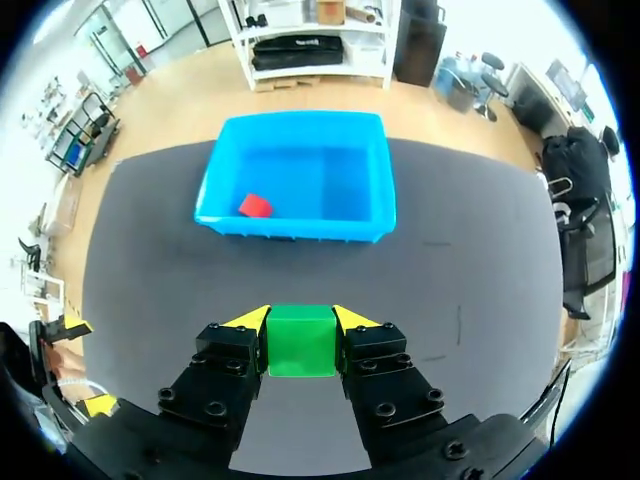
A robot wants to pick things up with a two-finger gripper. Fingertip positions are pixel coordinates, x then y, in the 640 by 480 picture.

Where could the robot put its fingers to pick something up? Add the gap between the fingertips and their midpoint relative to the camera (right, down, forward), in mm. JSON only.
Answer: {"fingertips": [[292, 211], [317, 253]], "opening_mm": 58, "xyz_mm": [-5, -1, 240]}

